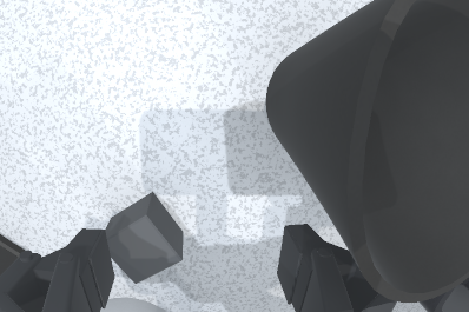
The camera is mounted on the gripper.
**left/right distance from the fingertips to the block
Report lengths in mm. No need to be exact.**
21 left

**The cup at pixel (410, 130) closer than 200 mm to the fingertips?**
Yes.

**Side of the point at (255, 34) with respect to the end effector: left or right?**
right

